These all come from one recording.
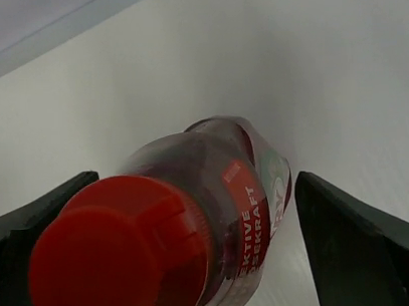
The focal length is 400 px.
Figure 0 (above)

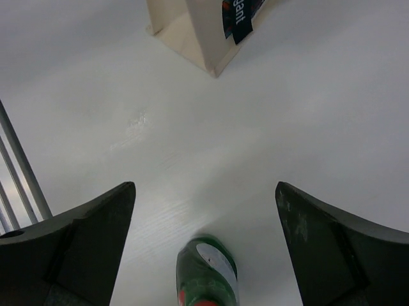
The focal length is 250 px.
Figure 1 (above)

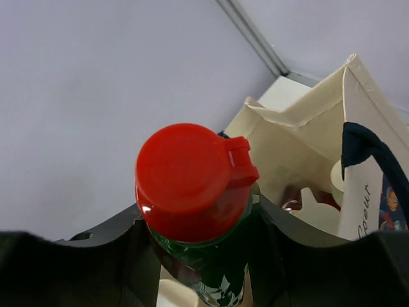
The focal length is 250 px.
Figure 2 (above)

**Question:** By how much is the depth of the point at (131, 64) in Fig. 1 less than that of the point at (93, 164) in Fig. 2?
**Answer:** 0.219 m

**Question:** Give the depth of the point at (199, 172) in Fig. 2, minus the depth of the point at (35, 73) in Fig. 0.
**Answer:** -0.214 m

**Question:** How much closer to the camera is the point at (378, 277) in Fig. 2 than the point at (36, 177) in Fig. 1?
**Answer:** 0.367 m

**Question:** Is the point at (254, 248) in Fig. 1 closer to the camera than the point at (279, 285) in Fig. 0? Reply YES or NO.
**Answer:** NO

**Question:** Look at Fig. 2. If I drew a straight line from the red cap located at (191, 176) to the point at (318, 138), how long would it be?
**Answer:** 0.242 m

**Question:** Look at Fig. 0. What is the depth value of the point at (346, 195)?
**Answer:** 0.118 m

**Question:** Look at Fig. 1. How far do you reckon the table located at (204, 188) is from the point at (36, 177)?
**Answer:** 0.274 m

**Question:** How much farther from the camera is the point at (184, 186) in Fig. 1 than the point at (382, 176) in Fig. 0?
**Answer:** 0.147 m

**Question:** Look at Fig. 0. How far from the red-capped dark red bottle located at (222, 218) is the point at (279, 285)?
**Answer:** 0.183 m

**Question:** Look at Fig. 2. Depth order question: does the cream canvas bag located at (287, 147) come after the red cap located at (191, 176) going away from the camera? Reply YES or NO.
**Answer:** YES

